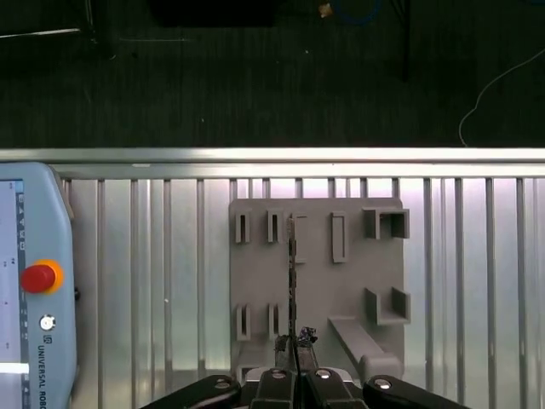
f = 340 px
<question>Which is farther from the spot the photo was taken from, the point at (393, 192) or the point at (15, 77)?</question>
<answer>The point at (15, 77)</answer>
<question>Q: distance between the point at (73, 136) and the point at (364, 292) (cm)?</question>
<answer>About 119.7 cm</answer>
<question>I wonder if the point at (73, 136) is further away from the camera than the point at (364, 292).</question>
<answer>Yep</answer>
<question>distance the point at (94, 43) and the point at (15, 77)
Measure in cm.</question>
<answer>About 35.1 cm</answer>
<question>Depth to the point at (94, 43), please. Measure in cm.</question>
<answer>About 110.1 cm</answer>
<question>Need depth of the point at (515, 379) from the camera. Measure in cm.</question>
<answer>About 41.5 cm</answer>
<question>Let me check the distance from the point at (393, 192) to the point at (515, 379). Measure in cm.</question>
<answer>About 27.8 cm</answer>
<question>Find the depth of the point at (504, 347). Measure in cm.</question>
<answer>About 41.5 cm</answer>
